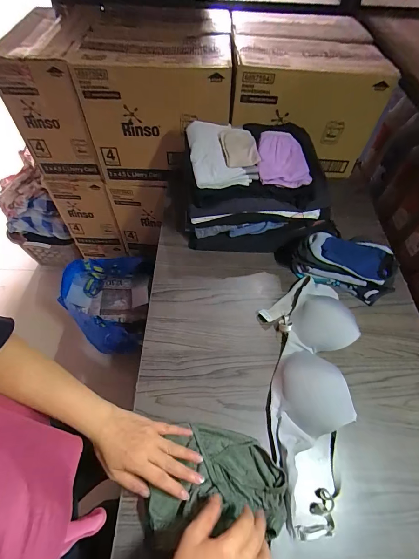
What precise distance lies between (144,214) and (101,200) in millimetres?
154

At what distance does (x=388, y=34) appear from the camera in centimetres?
92.9

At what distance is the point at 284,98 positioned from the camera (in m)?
0.73

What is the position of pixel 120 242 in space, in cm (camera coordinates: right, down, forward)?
(-37.2, -15.3, 122.2)

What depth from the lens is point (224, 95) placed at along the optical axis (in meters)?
0.75

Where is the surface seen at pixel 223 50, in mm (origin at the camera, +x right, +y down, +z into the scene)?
(38, -639, 813)

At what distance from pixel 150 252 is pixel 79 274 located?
294 millimetres

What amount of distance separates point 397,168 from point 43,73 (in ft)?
3.72

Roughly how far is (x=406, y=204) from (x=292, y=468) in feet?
3.09

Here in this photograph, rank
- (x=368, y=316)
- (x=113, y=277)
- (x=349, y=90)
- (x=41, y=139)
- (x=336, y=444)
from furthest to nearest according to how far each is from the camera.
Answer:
(x=113, y=277) > (x=41, y=139) > (x=349, y=90) > (x=368, y=316) > (x=336, y=444)

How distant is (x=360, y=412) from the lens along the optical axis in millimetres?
528

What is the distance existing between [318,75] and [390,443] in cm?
79.5

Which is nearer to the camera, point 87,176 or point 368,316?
point 368,316

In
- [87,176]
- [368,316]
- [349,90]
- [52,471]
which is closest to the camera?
[52,471]

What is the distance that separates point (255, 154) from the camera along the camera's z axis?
636mm

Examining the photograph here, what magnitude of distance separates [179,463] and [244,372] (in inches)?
7.74

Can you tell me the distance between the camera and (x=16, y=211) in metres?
1.33

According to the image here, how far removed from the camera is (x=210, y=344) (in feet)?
1.95

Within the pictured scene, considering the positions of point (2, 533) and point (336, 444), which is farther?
point (336, 444)

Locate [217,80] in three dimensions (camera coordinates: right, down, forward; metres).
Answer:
(0.020, -0.479, 0.702)

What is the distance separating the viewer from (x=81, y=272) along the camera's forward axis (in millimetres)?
1160

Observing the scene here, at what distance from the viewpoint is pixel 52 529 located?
0.899 ft
